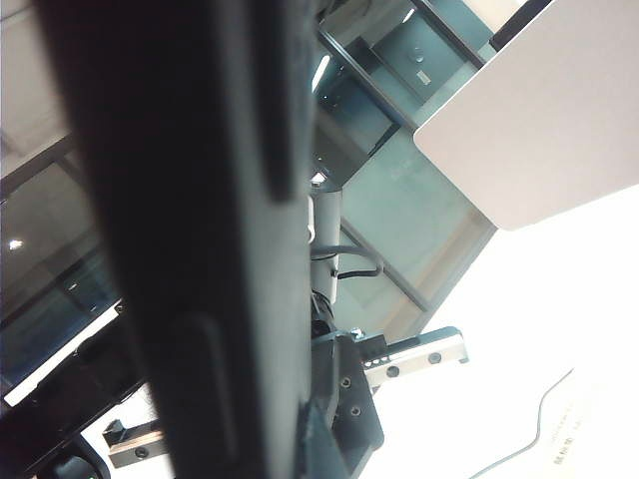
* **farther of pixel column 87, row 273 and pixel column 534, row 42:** Pixel column 87, row 273.
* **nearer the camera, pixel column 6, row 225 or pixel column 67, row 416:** Pixel column 67, row 416.
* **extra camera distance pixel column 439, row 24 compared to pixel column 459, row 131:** 300.8 cm.
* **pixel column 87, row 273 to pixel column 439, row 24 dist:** 355.4 cm.
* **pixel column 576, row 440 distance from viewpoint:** 40.1 cm.
